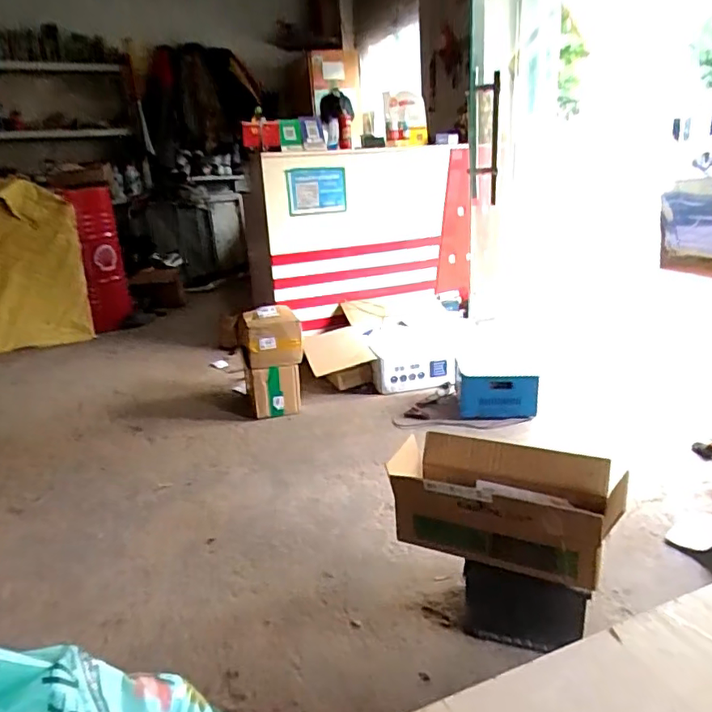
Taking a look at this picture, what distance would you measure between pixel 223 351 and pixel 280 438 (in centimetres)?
103.4

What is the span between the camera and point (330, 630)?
1.171 m

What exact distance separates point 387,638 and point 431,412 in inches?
38.77

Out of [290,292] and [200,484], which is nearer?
[200,484]

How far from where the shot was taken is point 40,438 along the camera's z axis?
221.6cm

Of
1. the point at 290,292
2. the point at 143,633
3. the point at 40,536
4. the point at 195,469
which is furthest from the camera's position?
the point at 290,292

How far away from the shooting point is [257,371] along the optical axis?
6.989ft

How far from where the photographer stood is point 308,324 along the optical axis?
109.75 inches

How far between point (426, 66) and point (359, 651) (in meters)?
2.211

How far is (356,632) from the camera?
1161 mm

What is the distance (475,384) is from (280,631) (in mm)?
1082

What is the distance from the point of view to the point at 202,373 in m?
2.711

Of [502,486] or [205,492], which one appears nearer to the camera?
[502,486]

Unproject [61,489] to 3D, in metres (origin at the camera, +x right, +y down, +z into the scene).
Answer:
(-0.963, 0.436, 1.808)

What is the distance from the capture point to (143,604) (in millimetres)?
1317

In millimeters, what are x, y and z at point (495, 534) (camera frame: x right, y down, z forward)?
(253, 324, 1002)

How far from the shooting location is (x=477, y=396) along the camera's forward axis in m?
1.950

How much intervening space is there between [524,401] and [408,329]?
35.05 inches

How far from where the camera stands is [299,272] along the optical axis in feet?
9.026

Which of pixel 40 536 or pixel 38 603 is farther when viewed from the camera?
pixel 40 536

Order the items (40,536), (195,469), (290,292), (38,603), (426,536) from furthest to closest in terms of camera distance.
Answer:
1. (290,292)
2. (195,469)
3. (40,536)
4. (38,603)
5. (426,536)

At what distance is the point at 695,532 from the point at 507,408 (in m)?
0.706

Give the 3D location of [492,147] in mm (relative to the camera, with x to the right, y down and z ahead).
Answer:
(537, -821, 2176)
